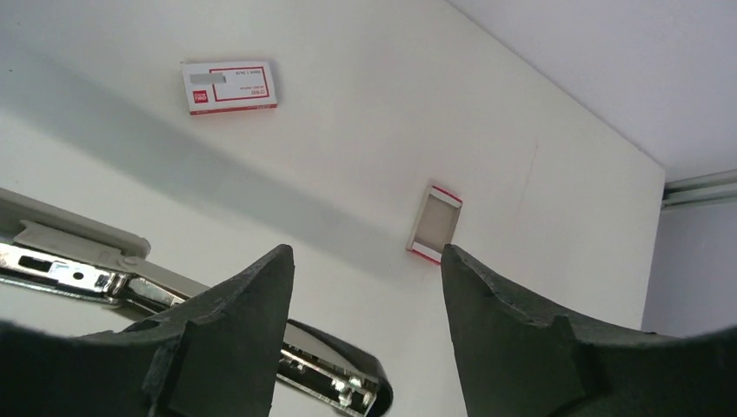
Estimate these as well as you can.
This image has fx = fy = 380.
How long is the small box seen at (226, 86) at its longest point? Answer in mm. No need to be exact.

roughly 67 mm

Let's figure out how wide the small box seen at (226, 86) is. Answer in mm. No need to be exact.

roughly 40 mm

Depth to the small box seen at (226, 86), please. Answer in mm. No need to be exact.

roughly 298 mm

